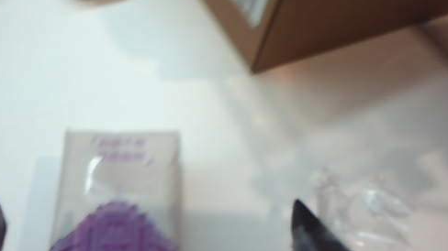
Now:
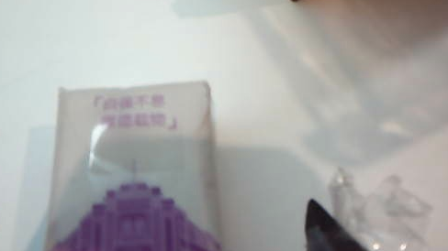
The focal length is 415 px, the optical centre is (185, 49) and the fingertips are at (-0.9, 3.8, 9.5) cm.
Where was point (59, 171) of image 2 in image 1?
[63, 189]
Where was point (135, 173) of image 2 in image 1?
[119, 194]
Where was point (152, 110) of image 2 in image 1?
[135, 149]
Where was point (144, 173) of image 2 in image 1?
[126, 194]
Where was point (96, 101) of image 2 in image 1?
[94, 140]
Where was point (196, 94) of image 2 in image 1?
[168, 140]
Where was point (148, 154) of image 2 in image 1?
[130, 181]
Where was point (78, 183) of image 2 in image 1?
[77, 198]
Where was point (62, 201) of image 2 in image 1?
[64, 211]
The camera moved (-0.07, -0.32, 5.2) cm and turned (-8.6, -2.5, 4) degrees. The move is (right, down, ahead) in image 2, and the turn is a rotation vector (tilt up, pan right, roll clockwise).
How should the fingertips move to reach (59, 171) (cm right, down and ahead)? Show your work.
In image 1: (63, 189)
Lens distortion: small
With the camera's turn undone = (63, 189) rotated by (8.6, 2.5, -4) degrees = (94, 128)
Disparity in y = 128 - 171 = -43 px
Pixels from centre = 128 - 49 = 79 px
Depth = (focal length · move down - pixels from centre · move ahead) / disparity = (415 · (-0.32) - 79 · 5.2) / (-43) = (-132.8 - 410.8) / (-43) = -543.6 / (-43) = 12.6 cm
Right of the camera = (x - centre x) · depth / focal length = (59 - 185) · 12.6 / 415 = -3.8 cm
Down from the camera = (y - centre y) · depth / focal length = (171 - 49) · 12.6 / 415 = 3.7 cm
From the fingertips = (right, down, depth) - fingertips = (-3.8, 3.7, 12.6) - (-0.9, 3.8, 9.5) = (-2.9, -0.1, 3.1) cm
Between the fingers? no
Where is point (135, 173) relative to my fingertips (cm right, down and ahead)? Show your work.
In image 1: (119, 194)
Lens distortion: small
With the camera's turn undone = (119, 194) rotated by (8.6, 2.5, -4) degrees = (147, 130)
Disparity in y = 130 - 173 = -43 px
Pixels from centre = 130 - 49 = 81 px
Depth = (focal length · move down - pixels from centre · move ahead) / disparity = (415 · (-0.32) - 81 · 5.2) / (-43) = (-132.8 - 421.2) / (-43) = -554 / (-43) = 12.9 cm
Right of the camera = (x - centre x) · depth / focal length = (135 - 185) · 12.9 / 415 = -1.6 cm
Down from the camera = (y - centre y) · depth / focal length = (173 - 49) · 12.9 / 415 = 3.9 cm
From the fingertips = (right, down, depth) - fingertips = (-1.6, 3.9, 12.9) - (-0.9, 3.8, 9.5) = (-0.7, 0.1, 3.4) cm
Between the fingers? no
